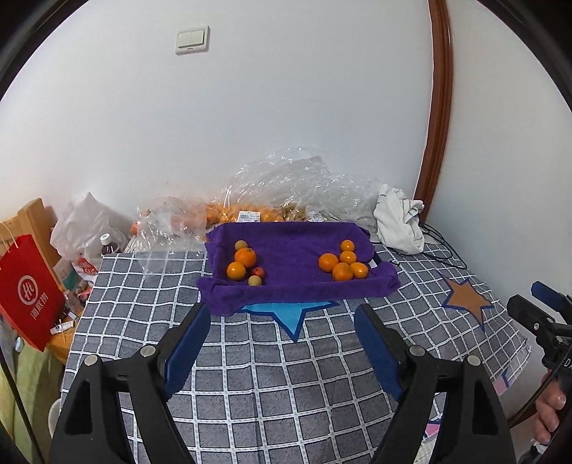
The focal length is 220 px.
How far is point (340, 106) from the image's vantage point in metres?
0.512

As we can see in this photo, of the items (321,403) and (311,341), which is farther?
(311,341)

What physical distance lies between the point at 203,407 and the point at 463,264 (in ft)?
2.365

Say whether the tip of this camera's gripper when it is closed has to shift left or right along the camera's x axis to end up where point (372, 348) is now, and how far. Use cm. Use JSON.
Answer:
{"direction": "right", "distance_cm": 3.8}

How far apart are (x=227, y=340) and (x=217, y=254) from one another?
0.559ft

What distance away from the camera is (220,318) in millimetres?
322

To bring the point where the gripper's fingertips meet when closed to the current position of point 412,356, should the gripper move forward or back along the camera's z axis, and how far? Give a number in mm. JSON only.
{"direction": "back", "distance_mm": 67}

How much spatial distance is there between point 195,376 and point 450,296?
51.3 centimetres

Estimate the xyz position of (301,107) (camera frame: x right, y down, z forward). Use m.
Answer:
(0.053, -0.379, 0.502)

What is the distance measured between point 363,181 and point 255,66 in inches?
18.35

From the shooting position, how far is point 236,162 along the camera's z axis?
561mm

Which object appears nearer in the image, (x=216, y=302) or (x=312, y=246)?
(x=216, y=302)

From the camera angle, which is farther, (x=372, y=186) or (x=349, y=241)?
(x=372, y=186)

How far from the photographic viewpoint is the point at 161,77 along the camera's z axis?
379mm

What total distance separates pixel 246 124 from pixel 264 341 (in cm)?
51.2

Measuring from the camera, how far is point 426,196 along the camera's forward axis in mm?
687

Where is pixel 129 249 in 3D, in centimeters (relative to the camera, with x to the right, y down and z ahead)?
(-37.3, 0.4, 44.2)

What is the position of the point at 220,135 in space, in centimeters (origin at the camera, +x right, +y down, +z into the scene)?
(-16.4, -30.0, 51.2)

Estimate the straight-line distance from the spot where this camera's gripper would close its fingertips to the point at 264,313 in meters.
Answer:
0.219

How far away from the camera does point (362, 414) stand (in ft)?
0.655

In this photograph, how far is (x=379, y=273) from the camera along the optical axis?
1.348ft

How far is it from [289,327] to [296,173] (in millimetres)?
430

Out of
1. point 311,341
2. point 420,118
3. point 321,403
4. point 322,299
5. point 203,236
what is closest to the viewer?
point 321,403

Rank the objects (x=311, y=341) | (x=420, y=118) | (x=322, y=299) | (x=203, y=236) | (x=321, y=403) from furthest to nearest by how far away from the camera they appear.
(x=420, y=118), (x=203, y=236), (x=322, y=299), (x=311, y=341), (x=321, y=403)

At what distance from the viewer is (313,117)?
0.524 m

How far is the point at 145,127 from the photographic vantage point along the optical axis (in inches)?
17.61

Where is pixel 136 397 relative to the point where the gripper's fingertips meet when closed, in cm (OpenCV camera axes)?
(-4.5, 1.2, -8.6)
